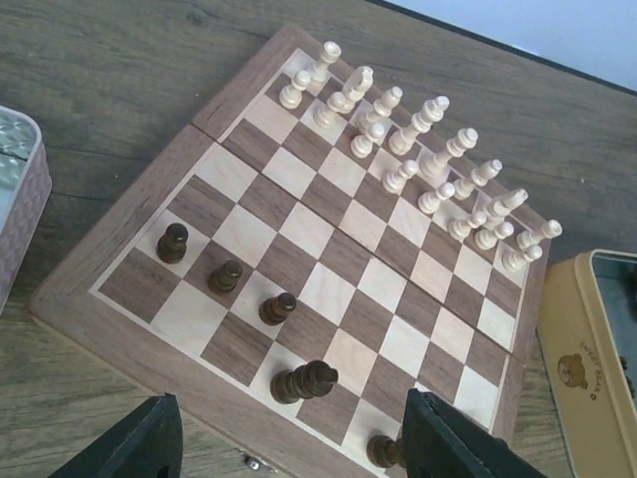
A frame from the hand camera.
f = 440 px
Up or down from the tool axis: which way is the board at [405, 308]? down
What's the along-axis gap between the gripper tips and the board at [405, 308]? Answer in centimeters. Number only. 17.5
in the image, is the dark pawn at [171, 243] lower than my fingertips no
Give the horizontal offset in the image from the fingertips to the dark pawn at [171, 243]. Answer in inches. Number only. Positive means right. -2.4
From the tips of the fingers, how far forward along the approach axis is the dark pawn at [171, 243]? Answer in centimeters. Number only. 12.8
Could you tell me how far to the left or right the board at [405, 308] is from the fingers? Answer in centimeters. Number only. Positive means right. 7.5
